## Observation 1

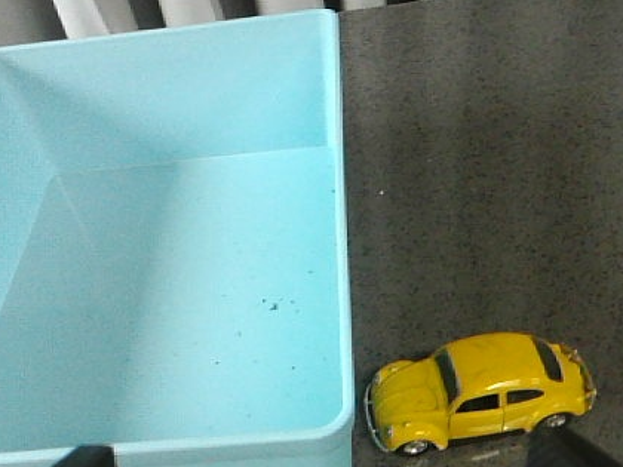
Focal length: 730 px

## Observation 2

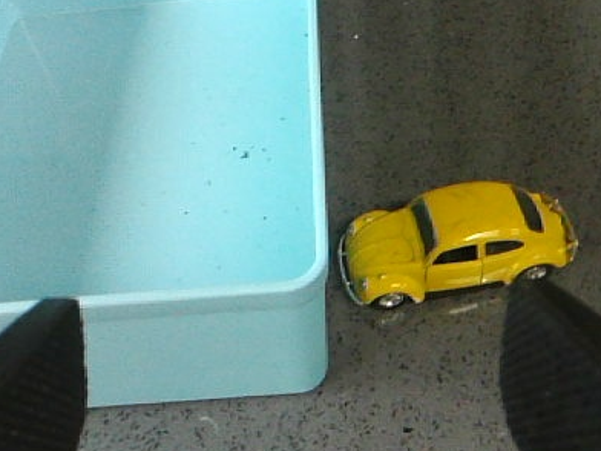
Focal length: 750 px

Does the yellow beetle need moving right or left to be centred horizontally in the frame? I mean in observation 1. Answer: Left
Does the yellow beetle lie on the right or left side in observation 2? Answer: Right
